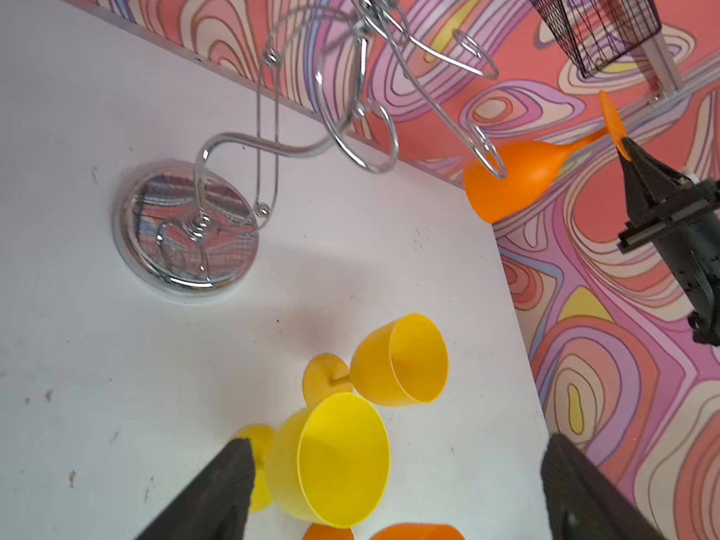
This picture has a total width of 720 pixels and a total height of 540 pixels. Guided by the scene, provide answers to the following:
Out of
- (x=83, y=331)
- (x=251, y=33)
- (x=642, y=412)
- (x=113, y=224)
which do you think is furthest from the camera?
(x=642, y=412)

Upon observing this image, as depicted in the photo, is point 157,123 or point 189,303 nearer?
point 189,303

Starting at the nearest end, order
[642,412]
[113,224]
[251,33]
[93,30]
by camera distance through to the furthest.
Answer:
[113,224]
[93,30]
[251,33]
[642,412]

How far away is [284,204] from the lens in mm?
545

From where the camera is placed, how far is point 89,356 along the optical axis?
35.6 centimetres

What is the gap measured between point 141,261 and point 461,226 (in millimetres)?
640

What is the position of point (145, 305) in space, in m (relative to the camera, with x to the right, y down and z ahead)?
(-0.213, 0.032, 0.395)

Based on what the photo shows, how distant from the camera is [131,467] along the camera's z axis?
0.347 m

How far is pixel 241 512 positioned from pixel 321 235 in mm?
481

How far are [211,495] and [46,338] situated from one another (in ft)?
1.146

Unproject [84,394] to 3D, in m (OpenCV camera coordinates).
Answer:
(-0.234, 0.099, 0.345)

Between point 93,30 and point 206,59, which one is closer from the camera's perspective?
point 93,30

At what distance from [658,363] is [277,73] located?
2.782 ft

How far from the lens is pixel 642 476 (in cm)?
67.2

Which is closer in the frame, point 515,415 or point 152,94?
point 152,94

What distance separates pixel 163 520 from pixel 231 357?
1.214 feet

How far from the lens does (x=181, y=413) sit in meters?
0.382

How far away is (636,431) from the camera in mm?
687

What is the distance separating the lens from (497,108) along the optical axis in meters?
0.725

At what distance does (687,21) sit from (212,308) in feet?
2.845

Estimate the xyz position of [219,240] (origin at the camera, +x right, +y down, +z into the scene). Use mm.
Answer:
(-161, -34, 446)

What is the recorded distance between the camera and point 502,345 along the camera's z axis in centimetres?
76.9

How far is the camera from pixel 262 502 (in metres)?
0.394
